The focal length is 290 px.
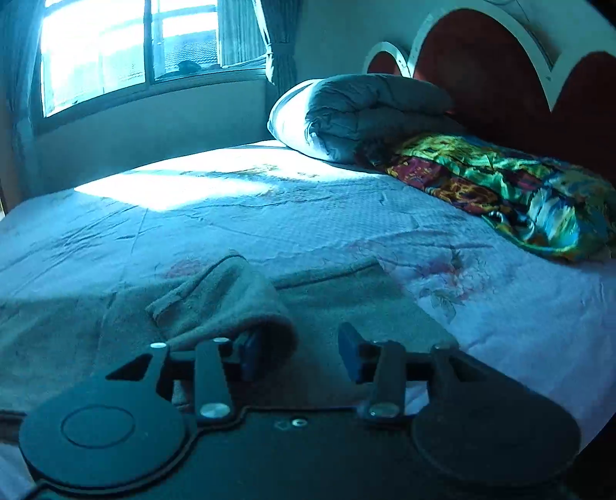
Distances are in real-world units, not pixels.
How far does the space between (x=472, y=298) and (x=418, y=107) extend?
2.333 feet

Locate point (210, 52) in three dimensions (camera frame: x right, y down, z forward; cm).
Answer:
(-80.2, -183.9, 190.5)

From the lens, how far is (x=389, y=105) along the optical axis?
0.701 meters

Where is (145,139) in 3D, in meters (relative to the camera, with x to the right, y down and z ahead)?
(-0.906, -0.715, 1.363)

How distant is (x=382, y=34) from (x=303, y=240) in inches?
53.52

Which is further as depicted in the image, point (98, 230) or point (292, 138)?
point (292, 138)

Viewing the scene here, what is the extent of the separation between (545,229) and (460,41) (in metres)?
0.800

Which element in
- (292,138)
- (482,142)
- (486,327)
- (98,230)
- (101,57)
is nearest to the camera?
(486,327)

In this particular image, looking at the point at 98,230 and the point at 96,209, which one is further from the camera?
the point at 96,209

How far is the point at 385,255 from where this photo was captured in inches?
11.99

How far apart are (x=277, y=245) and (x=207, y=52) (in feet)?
8.284

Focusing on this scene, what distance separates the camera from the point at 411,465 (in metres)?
0.040

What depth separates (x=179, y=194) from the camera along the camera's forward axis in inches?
22.03

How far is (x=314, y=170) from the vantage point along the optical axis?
25.57 inches

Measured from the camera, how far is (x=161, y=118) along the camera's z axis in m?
1.360

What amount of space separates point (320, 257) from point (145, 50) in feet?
5.976

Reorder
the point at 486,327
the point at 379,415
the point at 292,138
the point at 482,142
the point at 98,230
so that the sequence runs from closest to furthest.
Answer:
the point at 379,415 → the point at 486,327 → the point at 98,230 → the point at 482,142 → the point at 292,138

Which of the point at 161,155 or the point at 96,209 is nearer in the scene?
the point at 96,209

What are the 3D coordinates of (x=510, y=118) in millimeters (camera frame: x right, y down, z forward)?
(635, -441, 620)

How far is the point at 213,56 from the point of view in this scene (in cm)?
193.6

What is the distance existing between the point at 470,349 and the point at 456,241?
0.627ft

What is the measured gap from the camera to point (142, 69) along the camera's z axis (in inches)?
49.34

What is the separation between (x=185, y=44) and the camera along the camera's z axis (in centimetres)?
178.4
